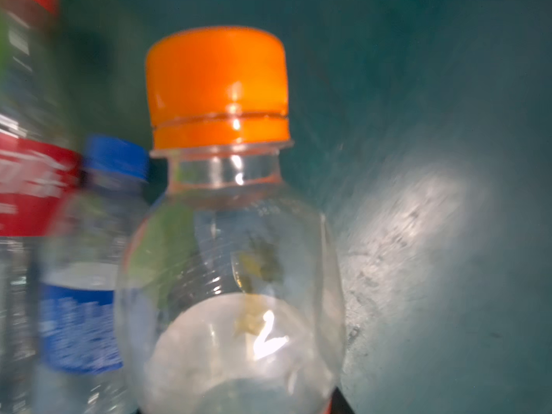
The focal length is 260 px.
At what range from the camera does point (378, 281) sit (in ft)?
0.564

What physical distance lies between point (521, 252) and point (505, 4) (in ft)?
0.425

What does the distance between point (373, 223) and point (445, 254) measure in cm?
4.6

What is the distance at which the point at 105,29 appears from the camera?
160 millimetres

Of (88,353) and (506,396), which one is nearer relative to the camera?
(88,353)

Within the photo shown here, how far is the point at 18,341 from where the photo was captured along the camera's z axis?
0.373ft

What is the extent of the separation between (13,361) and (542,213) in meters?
0.305

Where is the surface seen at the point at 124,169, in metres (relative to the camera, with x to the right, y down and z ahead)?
(-0.081, -0.018, 0.130)

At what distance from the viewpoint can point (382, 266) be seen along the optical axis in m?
0.172

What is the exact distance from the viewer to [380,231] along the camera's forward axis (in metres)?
0.171

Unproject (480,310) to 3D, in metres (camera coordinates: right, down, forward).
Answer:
(0.123, 0.060, 0.175)

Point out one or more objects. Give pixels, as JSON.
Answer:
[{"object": "orange cap", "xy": [219, 89]}]

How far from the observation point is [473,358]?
0.176m

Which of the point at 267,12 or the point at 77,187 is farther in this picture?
the point at 267,12

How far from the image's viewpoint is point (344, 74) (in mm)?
167

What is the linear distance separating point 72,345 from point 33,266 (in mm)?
42

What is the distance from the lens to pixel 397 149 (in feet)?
0.558
